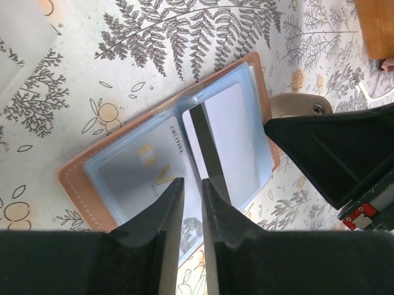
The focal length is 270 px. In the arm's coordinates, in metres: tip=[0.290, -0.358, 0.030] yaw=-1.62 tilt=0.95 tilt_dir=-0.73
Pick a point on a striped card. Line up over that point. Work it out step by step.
Striped card: at (230, 132)
Going straight down, the gripper lands at: (168, 174)
Gap right in the image ≈ 0.040 m
Gap up in the image ≈ 0.025 m
Image right, in the arm's axes = (cos(yaw), sin(yaw)) = (cos(-1.62), sin(-1.62)) = (-0.049, -0.999)
Image up, in the arm's axes = (-sin(yaw), cos(yaw)) = (0.999, -0.049)
Move = gap right × image right + gap up × image up = 0.040 × (-0.049, -0.999) + 0.025 × (0.999, -0.049) = (0.023, -0.041) m
Goal = tip + move = (0.290, -0.358) + (0.023, -0.041) = (0.313, -0.399) m
Length of the move = √(0.023² + (-0.041)²) = 0.047 m
Lined up before moving (within 0.02 m)? 0.047 ≥ 0.02, so no
